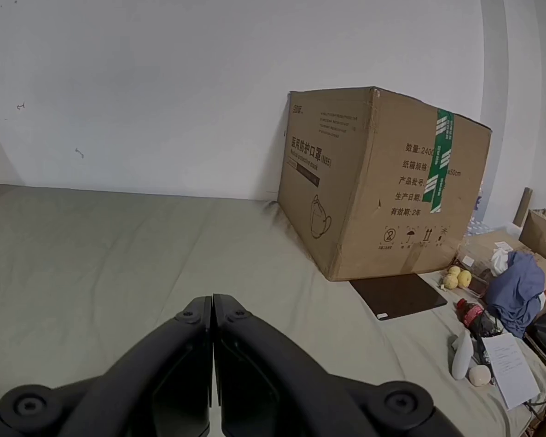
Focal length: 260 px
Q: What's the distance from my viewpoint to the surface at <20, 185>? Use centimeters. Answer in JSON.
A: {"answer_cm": 85.1}
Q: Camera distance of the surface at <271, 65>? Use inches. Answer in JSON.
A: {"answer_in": 38.4}
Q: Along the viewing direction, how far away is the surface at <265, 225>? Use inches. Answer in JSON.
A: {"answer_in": 37.5}
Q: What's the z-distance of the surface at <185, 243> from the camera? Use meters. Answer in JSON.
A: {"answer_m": 0.738}
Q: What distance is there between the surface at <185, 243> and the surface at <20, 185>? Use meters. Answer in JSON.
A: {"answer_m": 0.990}
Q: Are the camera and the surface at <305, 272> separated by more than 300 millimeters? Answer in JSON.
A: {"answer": true}
